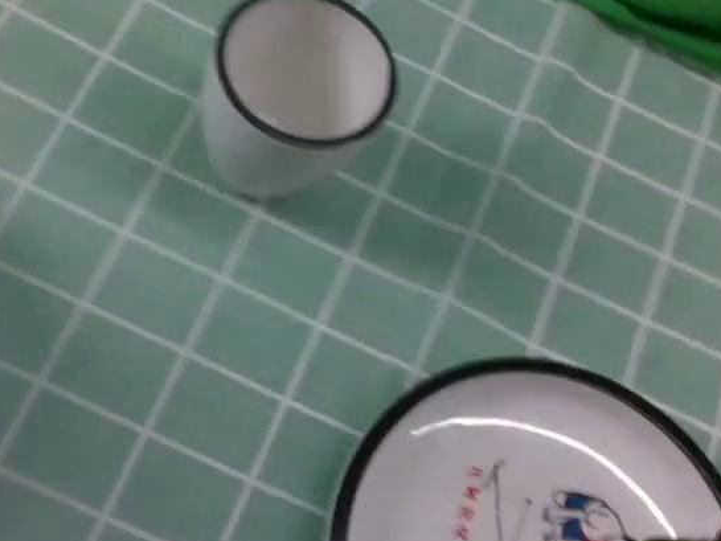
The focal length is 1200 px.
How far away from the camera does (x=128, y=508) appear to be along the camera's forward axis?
1.522 ft

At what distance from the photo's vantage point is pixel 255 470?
1.600ft

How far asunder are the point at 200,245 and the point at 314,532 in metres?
0.134

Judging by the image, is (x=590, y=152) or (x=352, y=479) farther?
(x=590, y=152)

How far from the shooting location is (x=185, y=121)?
54.7cm

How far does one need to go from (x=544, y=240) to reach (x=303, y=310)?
131 mm

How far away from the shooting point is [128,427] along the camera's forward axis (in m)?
0.478

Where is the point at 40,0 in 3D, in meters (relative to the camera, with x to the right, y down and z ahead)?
(-0.147, -0.124, 0.548)

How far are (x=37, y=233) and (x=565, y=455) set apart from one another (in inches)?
9.75

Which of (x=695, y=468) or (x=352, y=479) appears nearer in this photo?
(x=352, y=479)

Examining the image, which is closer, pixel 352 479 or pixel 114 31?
pixel 352 479

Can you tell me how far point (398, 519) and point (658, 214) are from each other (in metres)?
0.223

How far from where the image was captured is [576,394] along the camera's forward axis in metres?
0.531

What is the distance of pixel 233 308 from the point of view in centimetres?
51.6

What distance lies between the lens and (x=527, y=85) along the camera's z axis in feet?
2.045

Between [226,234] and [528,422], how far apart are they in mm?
156

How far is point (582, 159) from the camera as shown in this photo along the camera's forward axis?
2.018 feet

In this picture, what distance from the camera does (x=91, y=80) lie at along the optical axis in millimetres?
540

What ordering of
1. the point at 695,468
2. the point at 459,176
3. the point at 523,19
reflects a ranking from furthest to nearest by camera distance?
the point at 523,19 > the point at 459,176 > the point at 695,468

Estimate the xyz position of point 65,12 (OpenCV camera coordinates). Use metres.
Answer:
(-0.136, -0.119, 0.550)

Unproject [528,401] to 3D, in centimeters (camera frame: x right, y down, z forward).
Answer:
(7.3, 5.7, 52.8)

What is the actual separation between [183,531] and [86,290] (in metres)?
0.109

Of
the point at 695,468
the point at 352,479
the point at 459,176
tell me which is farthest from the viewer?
the point at 459,176
